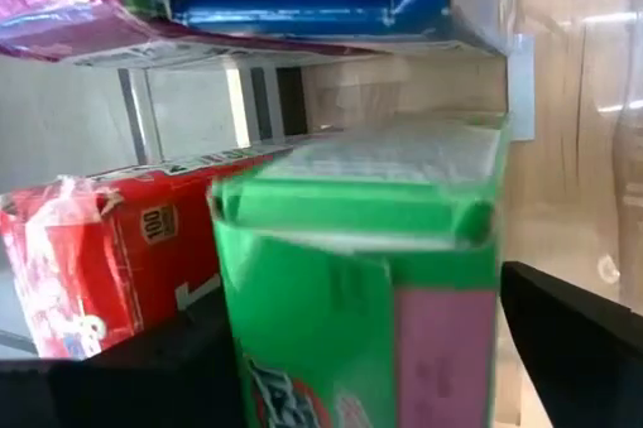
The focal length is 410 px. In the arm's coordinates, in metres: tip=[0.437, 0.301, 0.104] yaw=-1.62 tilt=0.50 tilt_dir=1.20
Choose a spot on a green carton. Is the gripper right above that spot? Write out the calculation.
Green carton: at (366, 288)
Spot straight below the gripper: (395, 275)
Gap right in the picture ≈ 0.016 m, ignoring height (the point only appears left of the landing spot because of the viewpoint)
Gap up in the picture ≈ 0.019 m, ignoring height (the point only appears below the landing spot because of the viewpoint)
Picture right, in the arm's axes = (cos(yaw), sin(yaw)) = (cos(-1.62), sin(-1.62)) = (-0.049, -0.999)
Picture up, in the arm's axes = (-sin(yaw), cos(yaw)) = (0.999, -0.049)
Move = gap right × picture right + gap up × picture up = 0.016 × (-0.049, -0.999) + 0.019 × (0.999, -0.049) = (0.018, -0.017) m
Goal = tip + move = (0.437, 0.301) + (0.018, -0.017) = (0.455, 0.284) m
Distance to move = √(0.018² + (-0.017)²) = 0.025 m
Lined up (within 0.02 m)? 0.025 ≥ 0.02, so no
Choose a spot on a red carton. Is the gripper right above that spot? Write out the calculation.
Red carton: at (89, 264)
Spot straight below the gripper: (395, 275)
Gap right in the picture ≈ -0.031 m
Gap up in the picture ≈ 0.018 m
Picture right, in the arm's axes = (cos(yaw), sin(yaw)) = (cos(-1.62), sin(-1.62)) = (-0.049, -0.999)
Picture up, in the arm's axes = (-sin(yaw), cos(yaw)) = (0.999, -0.049)
Move = gap right × picture right + gap up × picture up = -0.031 × (-0.049, -0.999) + 0.018 × (0.999, -0.049) = (0.020, 0.030) m
Goal = tip + move = (0.437, 0.301) + (0.020, 0.030) = (0.457, 0.331) m
Distance to move = √(0.020² + 0.030²) = 0.036 m
Lined up (within 0.02 m)? 0.036 ≥ 0.02, so no
